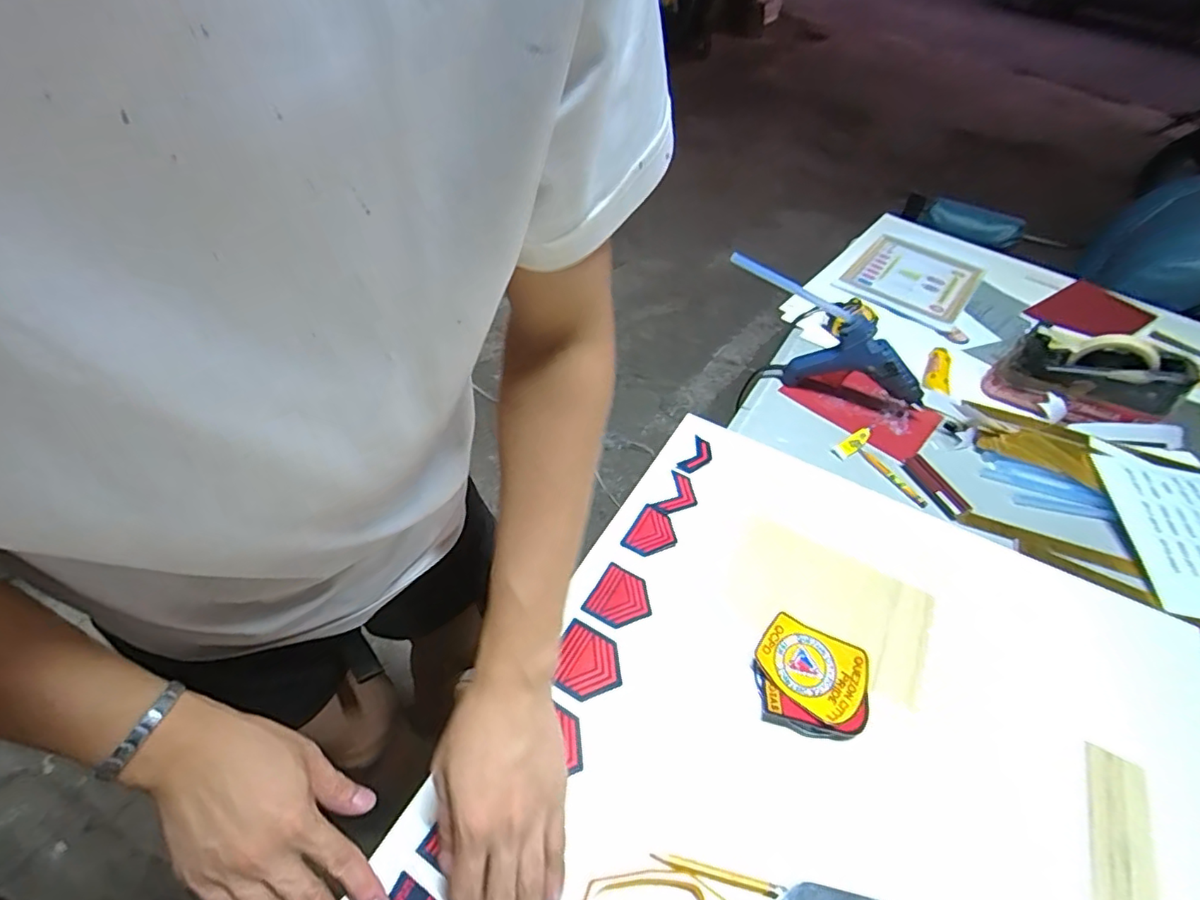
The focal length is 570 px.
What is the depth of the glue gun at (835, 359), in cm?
76.2
